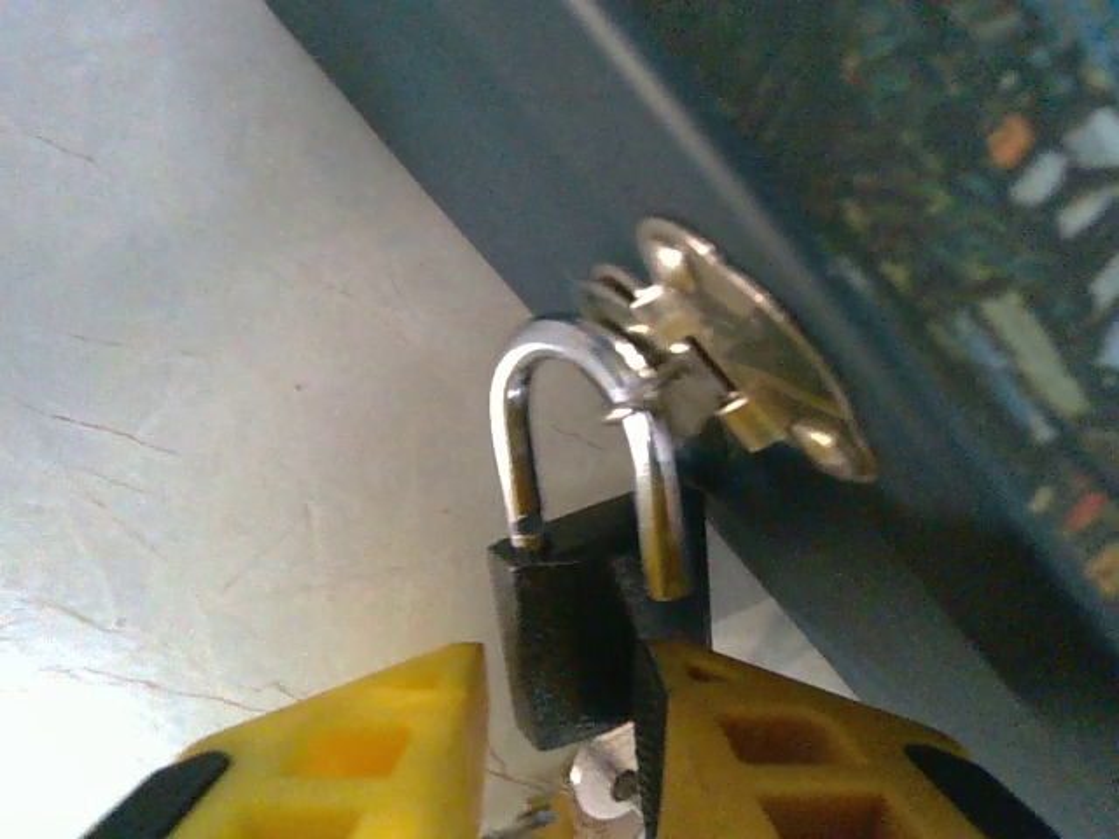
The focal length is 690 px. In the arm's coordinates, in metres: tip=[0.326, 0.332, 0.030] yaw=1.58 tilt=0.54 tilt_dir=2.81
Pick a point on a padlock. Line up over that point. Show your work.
Padlock: pixel (569, 638)
Spot straight below the gripper: (562, 680)
Gap right in the picture ≈ -0.001 m
Gap up in the picture ≈ 0.008 m
Picture right, in the arm's axes = (cos(yaw), sin(yaw)) = (cos(1.58), sin(1.58)) = (-0.009, 1.000)
Picture up, in the arm's axes = (-sin(yaw), cos(yaw)) = (-1.000, -0.009)
Move = gap right × picture right + gap up × picture up = -0.001 × (-0.009, 1.000) + 0.008 × (-1.000, -0.009) = (-0.008, -0.001) m
Target = tip + move = (0.326, 0.332) + (-0.008, -0.001) = (0.318, 0.331) m
Length of the move = √((-0.008)² + (-0.001)²) = 0.008 m
Lined up to begin with (within 0.02 m)? 0.008 < 0.02, so yes
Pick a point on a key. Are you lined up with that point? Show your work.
Key: pixel (604, 792)
Spot straight below the gripper: (562, 680)
Gap right in the picture ≈ 0.010 m
Gap up in the picture ≈ -0.023 m
Picture right, in the arm's axes = (cos(yaw), sin(yaw)) = (cos(1.58), sin(1.58)) = (-0.009, 1.000)
Picture up, in the arm's axes = (-sin(yaw), cos(yaw)) = (-1.000, -0.009)
Move = gap right × picture right + gap up × picture up = 0.010 × (-0.009, 1.000) + (-0.023) × (-1.000, -0.009) = (0.023, 0.010) m
Target = tip + move = (0.326, 0.332) + (0.023, 0.010) = (0.349, 0.342) m
Length of the move = √(0.023² + 0.010²) = 0.025 m
Lined up (within 0.02 m)? 0.025 ≥ 0.02, so no
